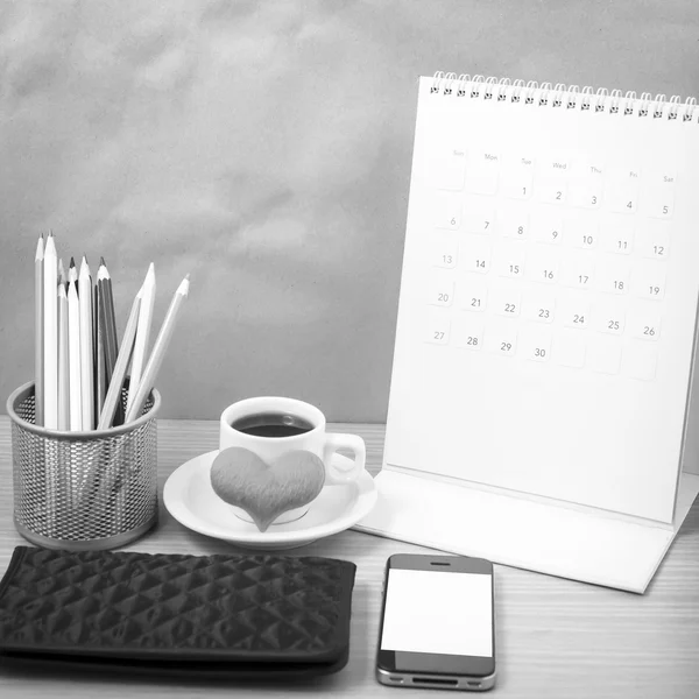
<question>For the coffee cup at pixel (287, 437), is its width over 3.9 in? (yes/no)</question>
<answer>no</answer>
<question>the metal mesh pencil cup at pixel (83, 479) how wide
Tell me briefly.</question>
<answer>3.3 in, roughly.</answer>
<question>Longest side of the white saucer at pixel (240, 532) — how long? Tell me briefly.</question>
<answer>I make the white saucer at pixel (240, 532) about 4.7 in.</answer>
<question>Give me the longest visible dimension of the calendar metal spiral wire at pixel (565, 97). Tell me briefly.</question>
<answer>Maybe 6.2 in.</answer>
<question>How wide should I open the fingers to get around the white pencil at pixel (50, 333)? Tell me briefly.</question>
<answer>About 0.3 in across.</answer>
